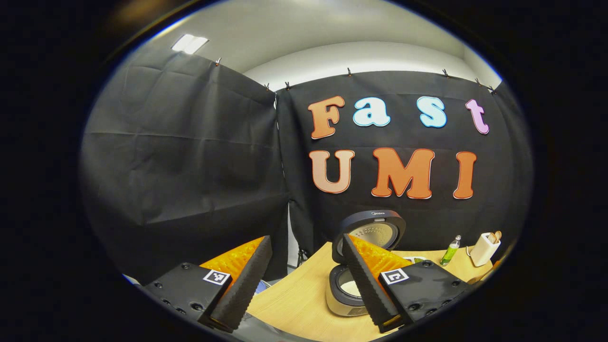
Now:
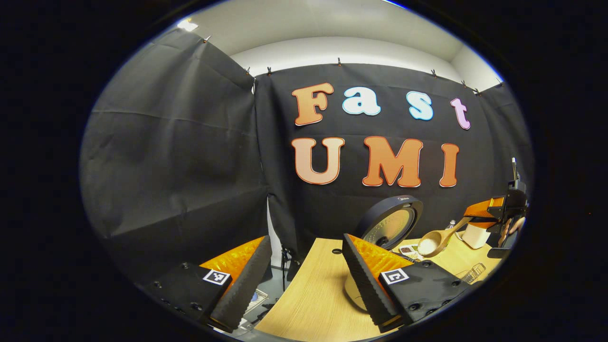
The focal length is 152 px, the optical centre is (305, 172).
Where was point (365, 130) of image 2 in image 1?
[376, 142]
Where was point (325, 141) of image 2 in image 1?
[337, 154]
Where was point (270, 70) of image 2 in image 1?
[288, 85]
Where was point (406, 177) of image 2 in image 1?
[416, 188]
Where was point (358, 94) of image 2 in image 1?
[368, 105]
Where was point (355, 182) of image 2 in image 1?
[365, 192]
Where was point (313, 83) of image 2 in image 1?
[326, 96]
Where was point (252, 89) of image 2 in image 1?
[274, 104]
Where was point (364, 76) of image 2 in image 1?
[374, 85]
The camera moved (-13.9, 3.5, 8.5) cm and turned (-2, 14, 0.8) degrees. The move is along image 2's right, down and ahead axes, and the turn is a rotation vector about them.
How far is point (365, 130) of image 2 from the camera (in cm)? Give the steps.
Match in image 1: (376, 142)
Lens distortion: too large to triangulate
Depth by eye ≈ 79.0 cm
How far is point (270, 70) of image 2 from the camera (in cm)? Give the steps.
Match in image 1: (288, 85)
Lens distortion: too large to triangulate
Depth by eye ≈ 89.9 cm
